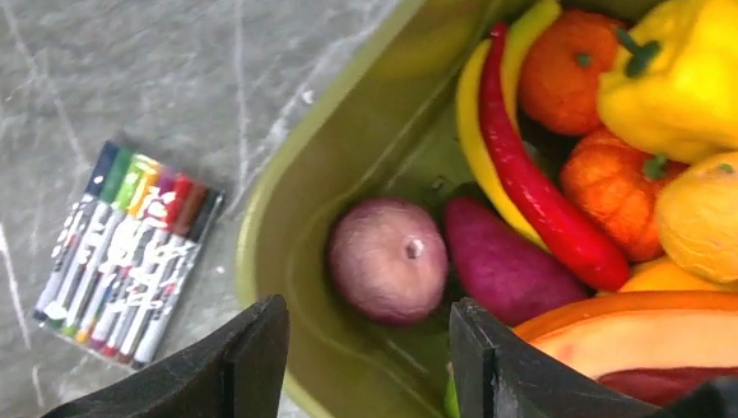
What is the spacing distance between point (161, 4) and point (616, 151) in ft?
1.131

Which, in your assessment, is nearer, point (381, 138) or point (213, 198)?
point (381, 138)

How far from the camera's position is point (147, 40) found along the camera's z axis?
0.431 m

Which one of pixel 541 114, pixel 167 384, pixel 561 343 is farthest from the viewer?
pixel 541 114

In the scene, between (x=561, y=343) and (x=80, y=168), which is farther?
(x=80, y=168)

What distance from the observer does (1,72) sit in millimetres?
446

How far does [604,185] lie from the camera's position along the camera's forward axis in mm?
295

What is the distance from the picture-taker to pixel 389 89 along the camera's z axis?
0.871 ft

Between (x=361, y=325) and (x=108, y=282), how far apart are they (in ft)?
0.644

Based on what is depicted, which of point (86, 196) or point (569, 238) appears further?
point (86, 196)

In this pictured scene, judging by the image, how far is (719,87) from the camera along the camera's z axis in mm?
239

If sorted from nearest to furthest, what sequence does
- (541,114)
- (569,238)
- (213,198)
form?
(569,238) → (541,114) → (213,198)

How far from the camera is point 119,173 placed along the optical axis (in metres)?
0.408

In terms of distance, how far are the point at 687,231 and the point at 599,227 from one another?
56 mm

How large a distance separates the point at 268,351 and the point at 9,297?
0.393 metres

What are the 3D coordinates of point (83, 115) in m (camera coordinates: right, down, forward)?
(-0.217, -0.071, 0.432)

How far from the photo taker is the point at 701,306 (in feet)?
0.780

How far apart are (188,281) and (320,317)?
0.160 meters

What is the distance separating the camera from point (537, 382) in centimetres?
8.2

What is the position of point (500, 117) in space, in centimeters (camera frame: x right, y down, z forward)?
(7.0, -4.8, 29.5)

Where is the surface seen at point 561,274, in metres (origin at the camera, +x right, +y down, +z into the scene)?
(0.107, 0.037, 0.302)

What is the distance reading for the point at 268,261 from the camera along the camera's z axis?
239 mm

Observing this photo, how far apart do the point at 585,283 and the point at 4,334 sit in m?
0.418
